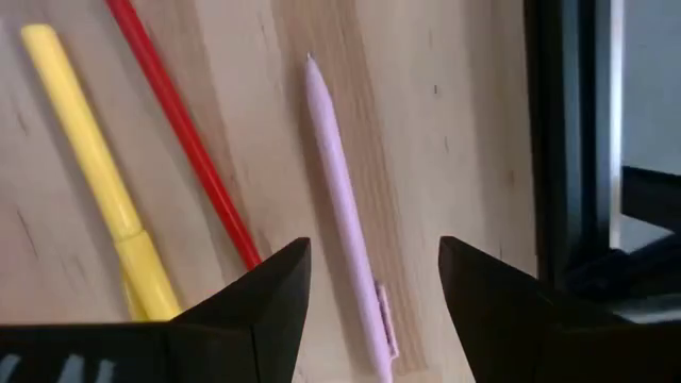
pixel (291, 234) z-depth - 145 mm.
pixel (662, 234)/pixel (521, 304) farther from lens - Pixel (662, 234).
closer: pixel (522, 338) or pixel (305, 46) - Pixel (522, 338).
range pixel (522, 338) to pixel (291, 234) - 98 mm.
pixel (460, 363) camera distance - 172 mm.
camera range to pixel (419, 53) - 136 mm.
